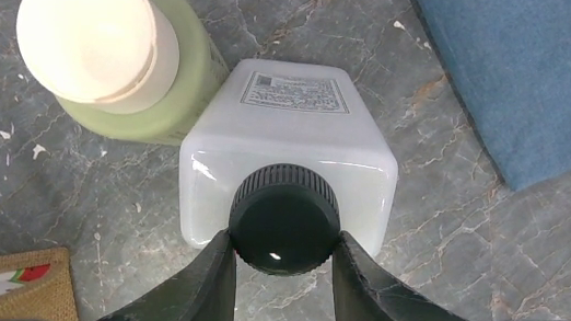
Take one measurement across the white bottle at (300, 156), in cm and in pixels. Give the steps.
Actual size ≈ 7.6 cm
Opposite edges: (181, 152), (395, 160)
Size in pixels = √((395 - 181)² + (160 - 152)²) = 214 px
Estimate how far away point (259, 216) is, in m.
0.133
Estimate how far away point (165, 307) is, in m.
0.083
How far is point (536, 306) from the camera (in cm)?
31.8
